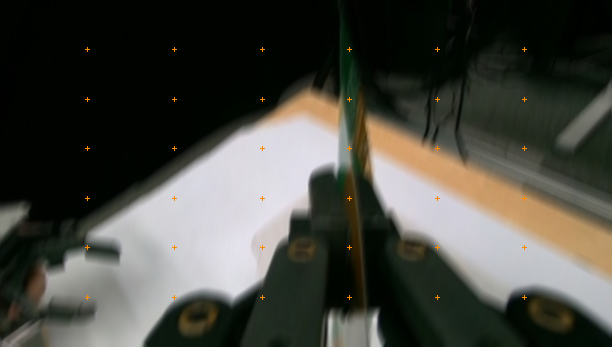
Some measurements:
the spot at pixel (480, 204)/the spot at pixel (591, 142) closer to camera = spot at pixel (480, 204)
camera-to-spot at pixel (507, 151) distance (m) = 1.32
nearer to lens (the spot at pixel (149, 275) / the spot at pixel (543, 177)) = spot at pixel (149, 275)
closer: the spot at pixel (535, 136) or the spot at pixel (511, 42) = spot at pixel (535, 136)
